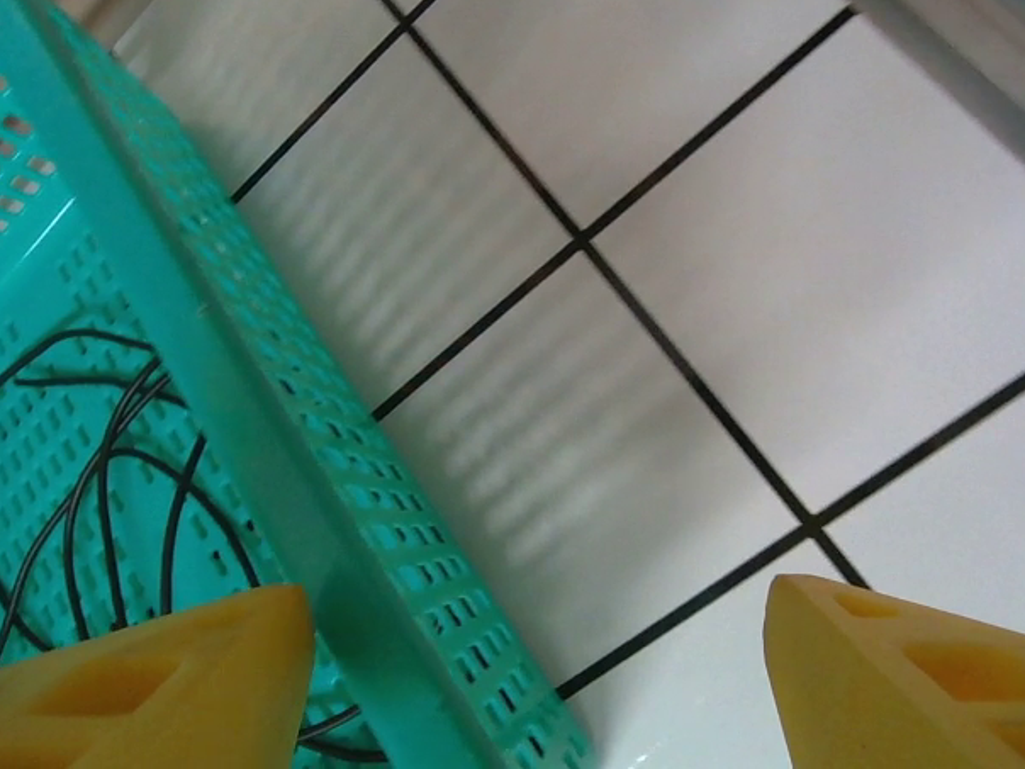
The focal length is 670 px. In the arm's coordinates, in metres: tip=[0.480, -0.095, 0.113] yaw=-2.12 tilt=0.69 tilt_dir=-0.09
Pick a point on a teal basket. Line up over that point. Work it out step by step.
Teal basket: pixel (109, 230)
Where the gripper would land: (655, 539)
Gap right in the image ≈ -0.088 m
Gap up in the image ≈ 0.069 m
Image right, in the arm's axes = (cos(yaw), sin(yaw)) = (cos(-2.12), sin(-2.12)) = (-0.522, -0.853)
Image up, in the arm's axes = (-sin(yaw), cos(yaw)) = (0.853, -0.522)
Move = gap right * image right + gap up * image up = -0.088 * (-0.522, -0.853) + 0.069 * (0.853, -0.522) = (0.105, 0.039) m
New position = tip + move = (0.480, -0.095) + (0.105, 0.039) = (0.585, -0.056) m
Length of the move = sqrt(0.105^2 + 0.039^2) = 0.112 m
Lined up before moving (within 0.02 m)? 0.112 >= 0.02, so no
